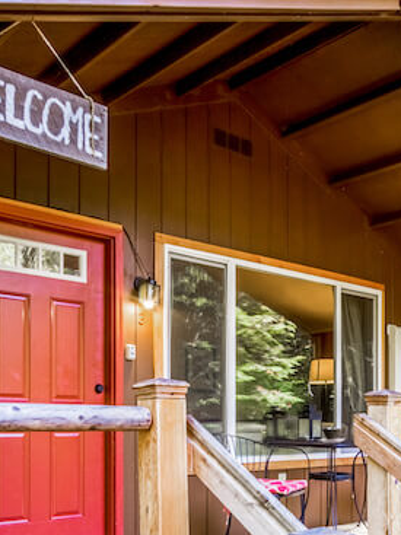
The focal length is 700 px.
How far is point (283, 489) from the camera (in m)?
4.012
